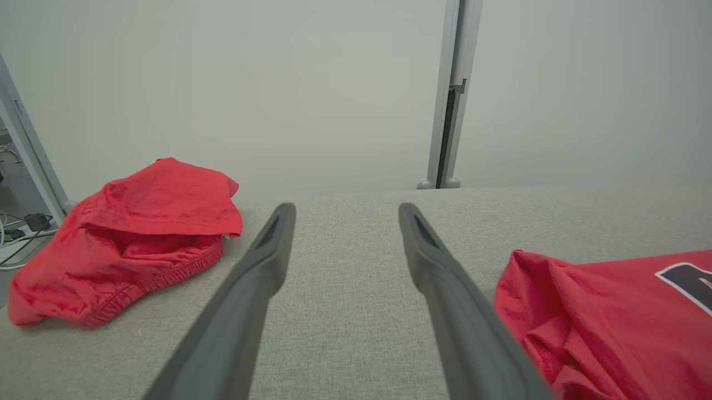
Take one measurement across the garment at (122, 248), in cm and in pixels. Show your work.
True size: about 9.8 cm
Edge pixels: (93, 195), (146, 293)
Apparent size = sqrt((146 - 93)^2 + (293 - 195)^2) = 111 px
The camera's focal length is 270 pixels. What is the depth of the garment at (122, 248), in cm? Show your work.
Depth = focal length * true size / apparent size = 270 * 9.8 / 111 = 23.8 cm
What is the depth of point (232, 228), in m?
0.281
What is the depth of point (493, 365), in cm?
5.2
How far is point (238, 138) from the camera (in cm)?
66.9
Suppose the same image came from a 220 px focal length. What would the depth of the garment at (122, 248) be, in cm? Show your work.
Depth = focal length * true size / apparent size = 220 * 9.8 / 111 = 19.4 cm
